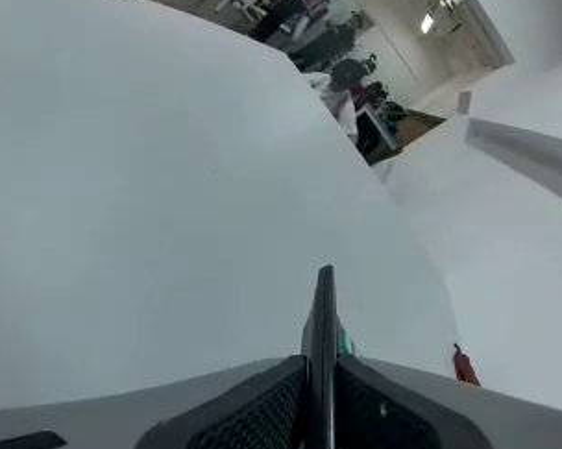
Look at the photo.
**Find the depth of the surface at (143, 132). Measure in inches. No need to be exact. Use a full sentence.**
From the lens, the surface at (143, 132) is about 8 in away.

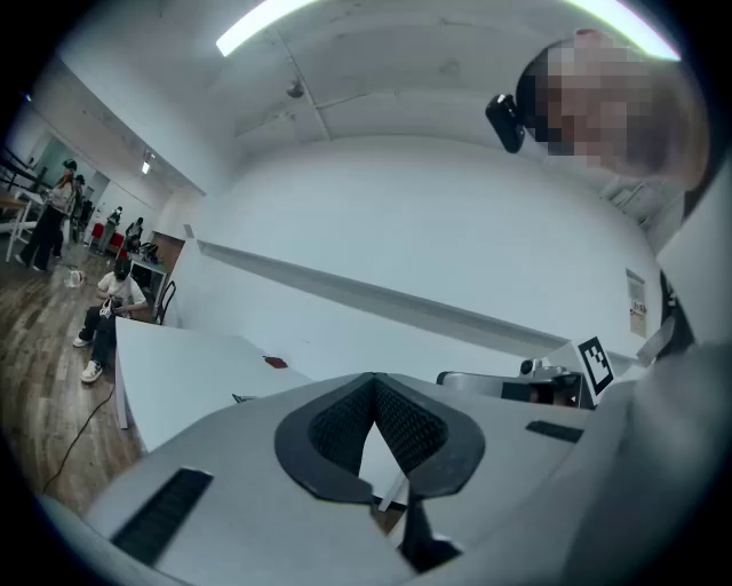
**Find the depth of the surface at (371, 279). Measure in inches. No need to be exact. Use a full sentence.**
From the lens, the surface at (371, 279) is about 36 in away.

